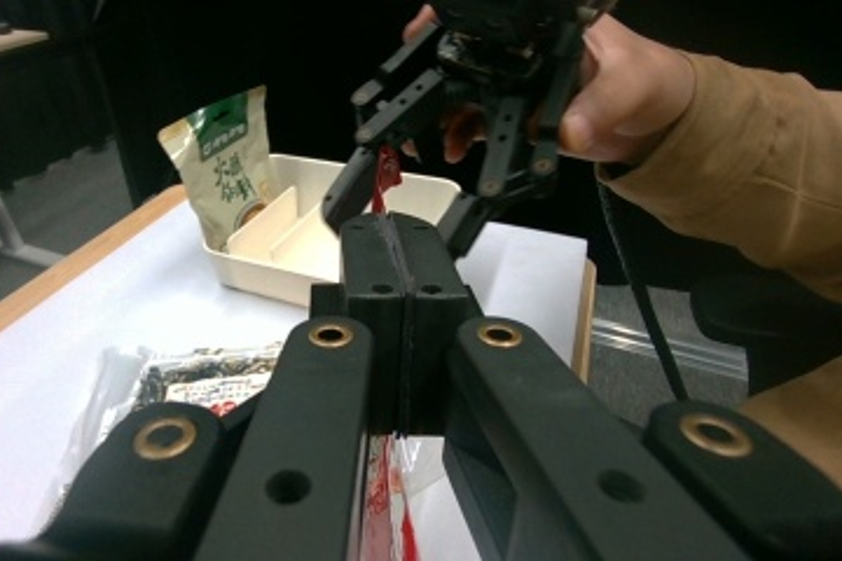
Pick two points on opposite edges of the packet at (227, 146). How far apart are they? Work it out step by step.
True size ≈ 12.2 cm
Opposite edges: (208, 105), (257, 211)
Size in pixels = √((257 - 208)² + (211 - 105)²) = 117 px
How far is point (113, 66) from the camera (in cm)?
138.2
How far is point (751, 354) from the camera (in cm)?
44.7
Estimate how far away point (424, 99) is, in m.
0.243
